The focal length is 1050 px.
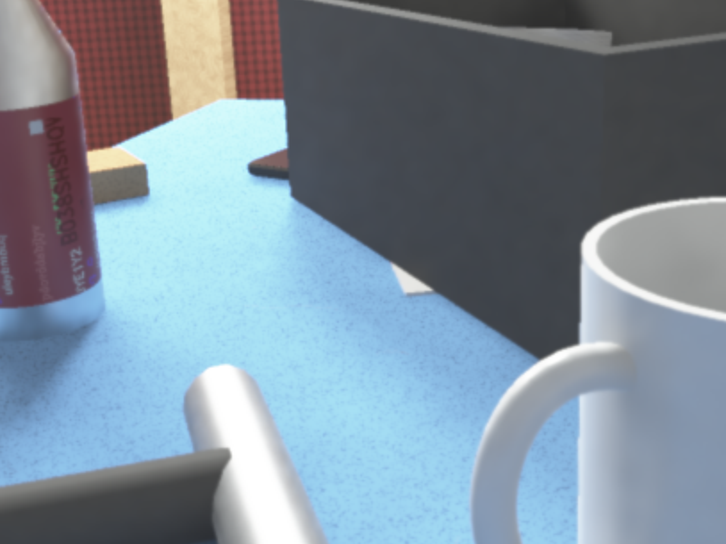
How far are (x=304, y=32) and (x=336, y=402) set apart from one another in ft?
0.824

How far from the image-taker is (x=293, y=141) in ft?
1.992

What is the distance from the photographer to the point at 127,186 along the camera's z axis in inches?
25.40

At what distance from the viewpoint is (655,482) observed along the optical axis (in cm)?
22.6

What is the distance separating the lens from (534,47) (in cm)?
36.5

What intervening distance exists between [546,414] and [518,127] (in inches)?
7.44

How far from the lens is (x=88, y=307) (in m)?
0.460

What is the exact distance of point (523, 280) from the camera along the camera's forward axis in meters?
0.402

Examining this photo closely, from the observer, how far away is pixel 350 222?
0.550 meters

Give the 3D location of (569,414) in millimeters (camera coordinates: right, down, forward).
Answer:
(71, 49, 366)

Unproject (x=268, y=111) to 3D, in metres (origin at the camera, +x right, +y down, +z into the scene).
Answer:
(-0.081, -0.137, 0.888)

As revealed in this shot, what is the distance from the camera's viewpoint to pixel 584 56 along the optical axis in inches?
13.40
